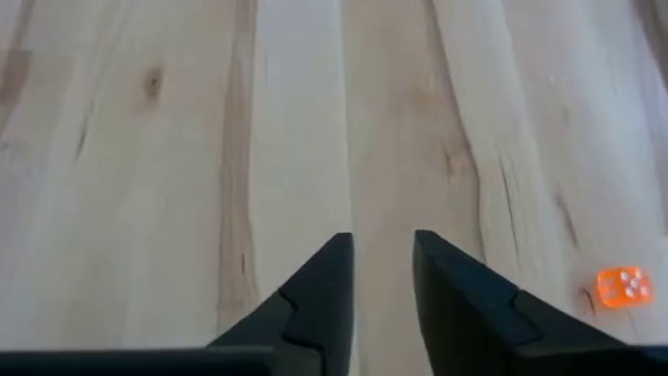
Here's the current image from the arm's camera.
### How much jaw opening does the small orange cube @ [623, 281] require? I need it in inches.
0.6 in

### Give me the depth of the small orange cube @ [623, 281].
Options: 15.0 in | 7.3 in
7.3 in

